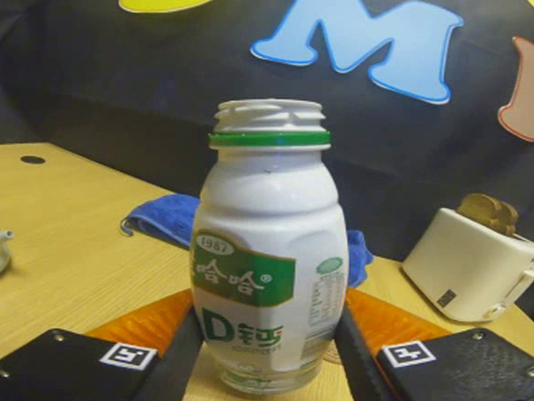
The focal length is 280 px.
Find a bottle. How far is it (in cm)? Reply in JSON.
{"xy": [270, 264], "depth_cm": 8.2}
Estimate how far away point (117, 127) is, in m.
0.561
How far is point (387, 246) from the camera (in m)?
0.497
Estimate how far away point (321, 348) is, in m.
0.107
